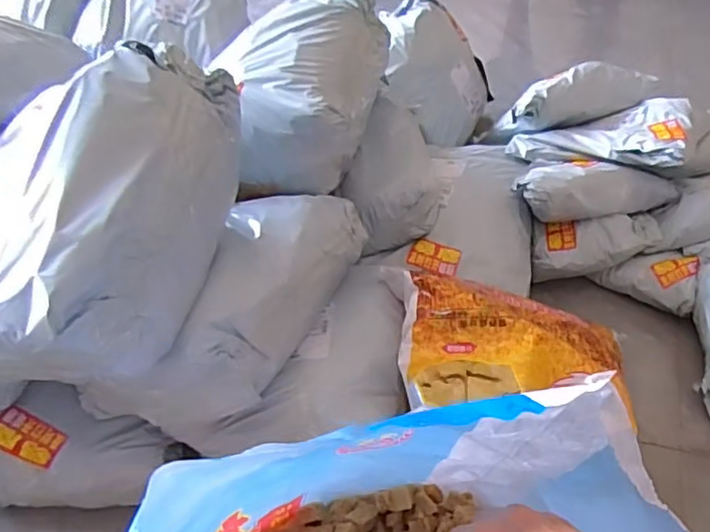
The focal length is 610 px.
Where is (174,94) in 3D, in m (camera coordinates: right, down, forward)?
(-0.184, -0.176, 0.717)

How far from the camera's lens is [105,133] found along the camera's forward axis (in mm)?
677

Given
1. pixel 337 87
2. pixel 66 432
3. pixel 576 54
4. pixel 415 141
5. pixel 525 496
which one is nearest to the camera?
pixel 525 496

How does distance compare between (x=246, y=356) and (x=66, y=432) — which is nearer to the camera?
(x=246, y=356)

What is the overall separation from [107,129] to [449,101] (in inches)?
31.43

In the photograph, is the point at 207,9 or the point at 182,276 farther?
the point at 207,9

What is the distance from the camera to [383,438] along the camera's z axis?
41.9 cm

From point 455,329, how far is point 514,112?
1.860 feet

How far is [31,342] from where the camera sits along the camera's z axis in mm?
573

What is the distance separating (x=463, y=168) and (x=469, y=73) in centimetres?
35.8

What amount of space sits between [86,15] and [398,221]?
80.5 centimetres

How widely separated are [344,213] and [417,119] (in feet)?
1.267

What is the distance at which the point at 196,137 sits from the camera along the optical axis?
28.11 inches

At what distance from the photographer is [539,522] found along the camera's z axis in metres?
0.279

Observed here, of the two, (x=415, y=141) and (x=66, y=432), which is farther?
(x=415, y=141)

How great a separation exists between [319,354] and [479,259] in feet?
1.143

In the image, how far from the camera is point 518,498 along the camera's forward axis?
44.9 centimetres

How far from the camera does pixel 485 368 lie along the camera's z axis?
2.482 feet

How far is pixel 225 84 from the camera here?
0.764 m

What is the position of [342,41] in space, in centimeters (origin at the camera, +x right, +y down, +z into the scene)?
(-0.8, -31.6, 94.8)

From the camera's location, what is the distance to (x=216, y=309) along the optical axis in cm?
68.9

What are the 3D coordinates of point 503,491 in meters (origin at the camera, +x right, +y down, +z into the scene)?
(0.122, 0.185, 0.463)

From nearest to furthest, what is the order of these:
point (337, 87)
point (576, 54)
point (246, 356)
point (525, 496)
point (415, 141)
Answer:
point (525, 496) < point (246, 356) < point (337, 87) < point (415, 141) < point (576, 54)
